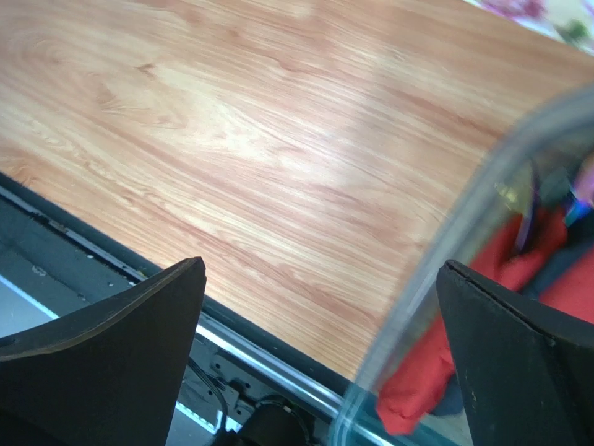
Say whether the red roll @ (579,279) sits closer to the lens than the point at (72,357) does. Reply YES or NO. NO
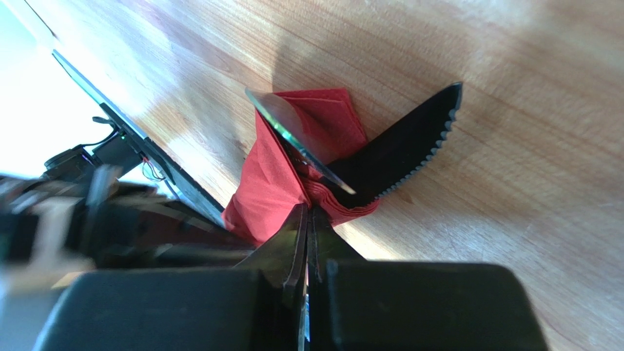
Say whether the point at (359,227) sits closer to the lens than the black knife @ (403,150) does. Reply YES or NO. NO
